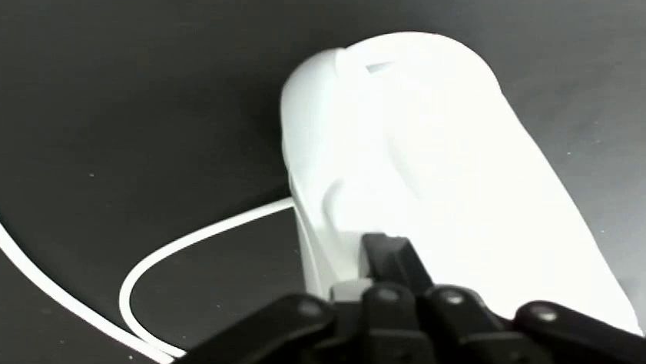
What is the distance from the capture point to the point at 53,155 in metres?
0.345

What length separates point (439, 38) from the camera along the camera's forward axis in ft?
1.069

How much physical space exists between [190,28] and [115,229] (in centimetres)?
15.9

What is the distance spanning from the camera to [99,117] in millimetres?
332

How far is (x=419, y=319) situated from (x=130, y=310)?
0.364 meters

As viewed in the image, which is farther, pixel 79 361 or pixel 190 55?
pixel 79 361

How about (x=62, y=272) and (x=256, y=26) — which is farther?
(x=62, y=272)

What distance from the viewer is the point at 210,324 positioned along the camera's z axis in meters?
0.457

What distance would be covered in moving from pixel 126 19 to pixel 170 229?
152 millimetres

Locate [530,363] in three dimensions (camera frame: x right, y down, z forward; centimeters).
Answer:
(3.5, 3.1, 9.8)

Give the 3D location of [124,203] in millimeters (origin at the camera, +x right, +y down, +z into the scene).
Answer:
(-135, 15, 373)

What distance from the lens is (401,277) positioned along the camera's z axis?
0.463ft

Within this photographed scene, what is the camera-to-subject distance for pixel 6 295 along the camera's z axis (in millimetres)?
413

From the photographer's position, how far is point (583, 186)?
1.346 ft

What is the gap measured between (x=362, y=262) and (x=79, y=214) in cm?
27.8

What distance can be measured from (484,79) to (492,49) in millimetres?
19

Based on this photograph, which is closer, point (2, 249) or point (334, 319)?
point (334, 319)

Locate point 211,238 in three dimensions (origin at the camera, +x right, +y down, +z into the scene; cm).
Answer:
(-8.0, 4.0, 39.9)

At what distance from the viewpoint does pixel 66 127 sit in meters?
0.334

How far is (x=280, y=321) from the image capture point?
0.114 meters

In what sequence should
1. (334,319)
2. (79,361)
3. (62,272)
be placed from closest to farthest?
(334,319) < (62,272) < (79,361)

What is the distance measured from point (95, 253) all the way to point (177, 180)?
0.301ft

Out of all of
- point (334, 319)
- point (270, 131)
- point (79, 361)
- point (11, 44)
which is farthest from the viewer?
point (79, 361)
